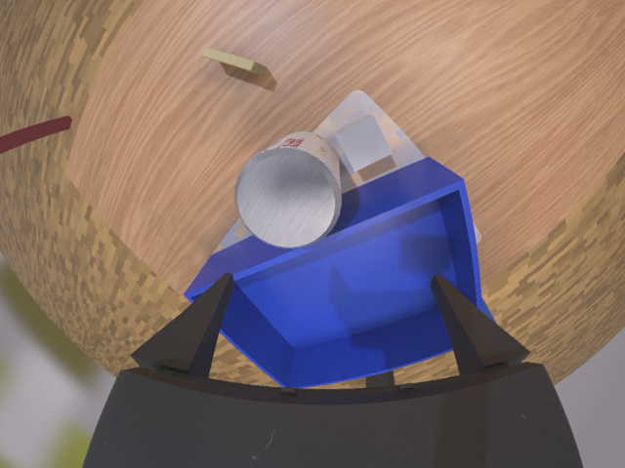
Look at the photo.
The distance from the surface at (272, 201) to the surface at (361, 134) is 10.3 cm.
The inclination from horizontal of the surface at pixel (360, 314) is 0 deg.
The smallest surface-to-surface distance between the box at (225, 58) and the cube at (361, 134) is 9.5 cm.
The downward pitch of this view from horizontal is 61 deg.
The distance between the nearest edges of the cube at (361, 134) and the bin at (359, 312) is 2.7 cm.
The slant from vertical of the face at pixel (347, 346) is 0 deg.
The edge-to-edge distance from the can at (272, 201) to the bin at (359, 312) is 0.9 cm.
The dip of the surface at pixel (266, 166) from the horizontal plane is 0 deg.
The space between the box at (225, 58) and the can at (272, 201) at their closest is 6.9 cm.
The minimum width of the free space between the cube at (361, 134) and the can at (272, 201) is 0.9 cm.
